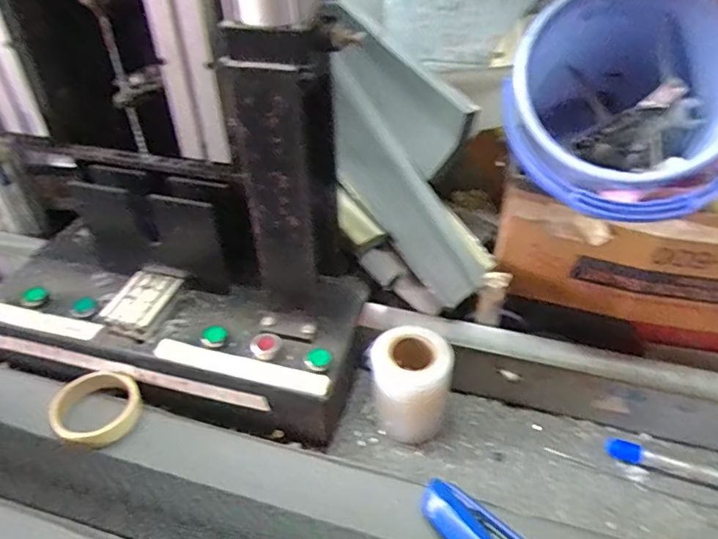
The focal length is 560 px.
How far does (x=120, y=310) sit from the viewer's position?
0.652m

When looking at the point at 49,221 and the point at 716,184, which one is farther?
the point at 49,221

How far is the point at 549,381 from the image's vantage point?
0.619 meters

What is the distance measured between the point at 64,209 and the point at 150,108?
1.158ft

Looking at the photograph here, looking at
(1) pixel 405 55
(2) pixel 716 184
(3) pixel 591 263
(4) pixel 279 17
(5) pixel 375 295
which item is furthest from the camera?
(1) pixel 405 55

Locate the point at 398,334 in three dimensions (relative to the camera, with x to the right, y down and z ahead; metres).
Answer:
(0.043, 0.070, 0.605)

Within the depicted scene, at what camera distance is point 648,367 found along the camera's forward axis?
1.930 feet

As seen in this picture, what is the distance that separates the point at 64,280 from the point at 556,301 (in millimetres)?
641

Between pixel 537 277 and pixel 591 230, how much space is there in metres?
0.092

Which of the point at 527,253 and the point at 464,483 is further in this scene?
the point at 527,253

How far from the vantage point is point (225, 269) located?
2.326 ft

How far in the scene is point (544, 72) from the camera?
633mm

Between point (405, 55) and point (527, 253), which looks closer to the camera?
point (527, 253)

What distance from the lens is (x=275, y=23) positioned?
0.448m

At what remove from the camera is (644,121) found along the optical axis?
24.00 inches

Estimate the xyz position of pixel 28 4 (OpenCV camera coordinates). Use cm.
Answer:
(-37.9, -30.5, 64.1)

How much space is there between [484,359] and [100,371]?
450 mm

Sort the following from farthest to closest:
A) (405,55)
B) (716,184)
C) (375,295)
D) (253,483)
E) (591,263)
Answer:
1. (405,55)
2. (375,295)
3. (591,263)
4. (253,483)
5. (716,184)

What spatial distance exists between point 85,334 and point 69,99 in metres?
0.327

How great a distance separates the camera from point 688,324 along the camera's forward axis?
644 mm

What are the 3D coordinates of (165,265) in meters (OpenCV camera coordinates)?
(-0.247, -0.005, 0.710)

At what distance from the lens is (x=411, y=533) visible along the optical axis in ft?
1.676

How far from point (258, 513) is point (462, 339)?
281 millimetres
